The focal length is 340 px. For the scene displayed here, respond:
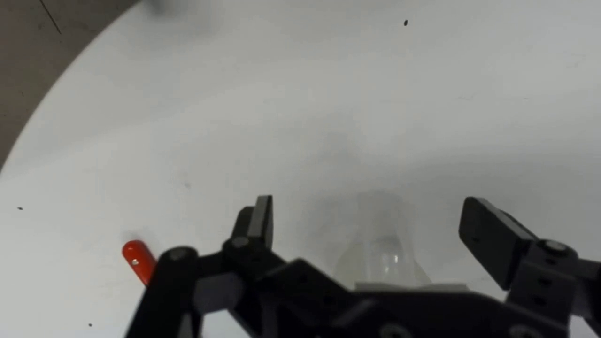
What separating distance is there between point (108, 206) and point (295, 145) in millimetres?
161

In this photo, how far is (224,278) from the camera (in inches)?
4.42

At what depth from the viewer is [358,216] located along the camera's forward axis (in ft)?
0.92

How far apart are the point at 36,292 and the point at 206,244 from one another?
0.16 metres

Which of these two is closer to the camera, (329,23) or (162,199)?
(329,23)

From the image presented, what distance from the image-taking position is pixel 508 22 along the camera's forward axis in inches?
9.36

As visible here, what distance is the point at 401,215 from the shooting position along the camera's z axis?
0.28 meters

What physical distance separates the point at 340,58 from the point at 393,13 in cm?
4.6

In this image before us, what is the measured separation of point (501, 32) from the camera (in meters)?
0.24

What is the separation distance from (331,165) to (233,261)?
6.71 inches

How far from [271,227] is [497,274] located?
0.09 m

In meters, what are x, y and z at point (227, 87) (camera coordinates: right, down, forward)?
(-0.054, -0.061, 0.256)

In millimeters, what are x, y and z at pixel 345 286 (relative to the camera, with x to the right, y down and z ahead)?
(40, 101, 296)

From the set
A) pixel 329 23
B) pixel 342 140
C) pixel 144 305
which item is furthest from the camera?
pixel 342 140

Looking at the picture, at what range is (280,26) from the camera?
24.5 centimetres

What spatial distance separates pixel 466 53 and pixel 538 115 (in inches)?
2.80

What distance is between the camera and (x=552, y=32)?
0.780ft

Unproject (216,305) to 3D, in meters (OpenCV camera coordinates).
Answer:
(-0.028, 0.046, 0.115)

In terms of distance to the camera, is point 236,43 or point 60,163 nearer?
point 236,43

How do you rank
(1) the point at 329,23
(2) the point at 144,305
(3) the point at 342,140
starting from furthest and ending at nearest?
(3) the point at 342,140, (1) the point at 329,23, (2) the point at 144,305

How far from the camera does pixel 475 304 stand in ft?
0.30

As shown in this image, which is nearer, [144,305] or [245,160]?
[144,305]

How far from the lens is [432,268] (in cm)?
28.8
